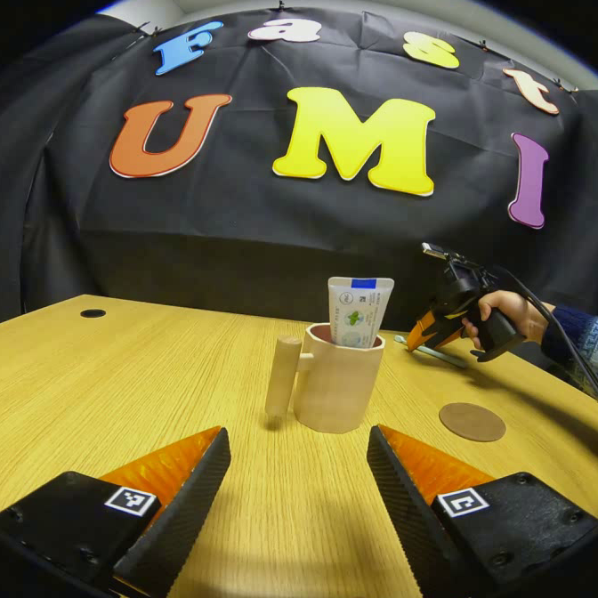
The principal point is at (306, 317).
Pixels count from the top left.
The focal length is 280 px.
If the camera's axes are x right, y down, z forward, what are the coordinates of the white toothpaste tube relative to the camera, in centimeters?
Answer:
(3.6, -1.8, 19.4)
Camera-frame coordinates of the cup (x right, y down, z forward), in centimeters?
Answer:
(2.4, 4.8, 21.7)
